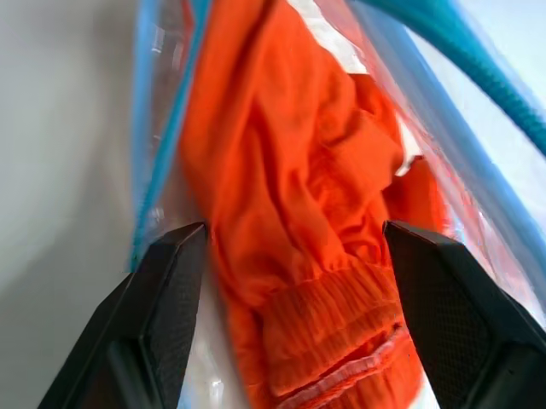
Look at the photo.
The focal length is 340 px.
* **the orange cloth at column 281, row 170 camera depth (centimetres):** 11.4
* **the surface at column 306, row 75 distance from the surface at column 270, row 196 (centimetres):** 4.9
* **lens-to-surface at column 354, row 193 distance (centimetres):** 13.2
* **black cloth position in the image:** Not in this picture
